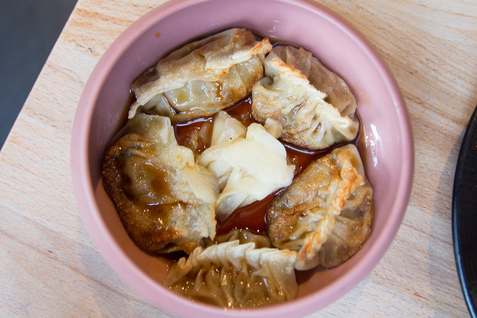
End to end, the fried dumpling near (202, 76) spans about 77 mm.
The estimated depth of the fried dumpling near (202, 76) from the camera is 204 mm.
